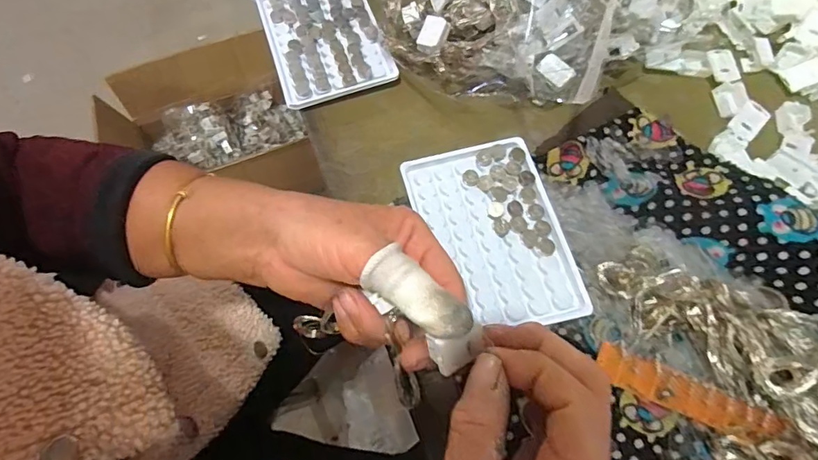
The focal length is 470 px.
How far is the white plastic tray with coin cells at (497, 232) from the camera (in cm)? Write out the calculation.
Endpoints: (474, 146), (549, 327)
True size: about 13.5 cm
Size in the image = sqrt((549 - 474)^2 + (327 - 146)^2) = 196 px
Distance = focal length * true size / size in the image = 470 * 13.5 / 196 = 32.4 cm
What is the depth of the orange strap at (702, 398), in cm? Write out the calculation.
Endpoints: (597, 355), (782, 435)
True size: about 11.8 cm
Size in the image = sqrt((782 - 597)^2 + (435 - 355)^2) = 202 px
Distance = focal length * true size / size in the image = 470 * 11.8 / 202 = 27.5 cm
